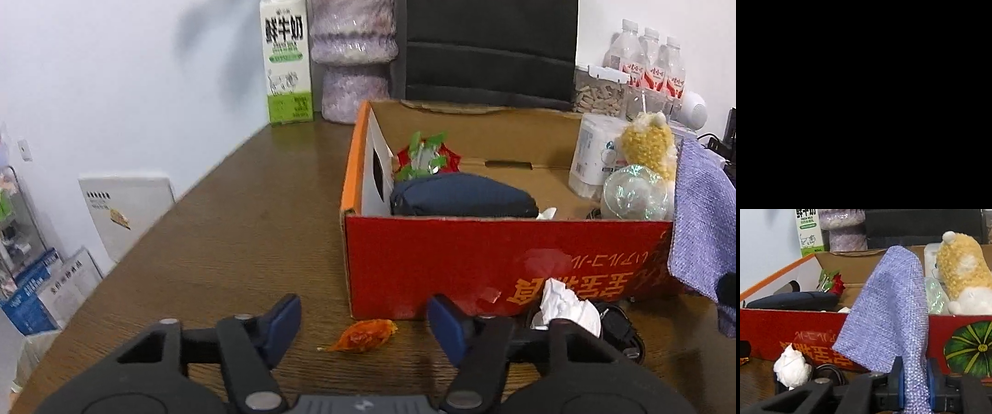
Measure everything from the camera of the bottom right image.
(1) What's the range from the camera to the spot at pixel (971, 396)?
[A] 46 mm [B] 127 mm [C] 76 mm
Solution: C
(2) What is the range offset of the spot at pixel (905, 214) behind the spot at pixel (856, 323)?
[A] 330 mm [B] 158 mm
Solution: A
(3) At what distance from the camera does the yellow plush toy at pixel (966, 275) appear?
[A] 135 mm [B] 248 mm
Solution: B
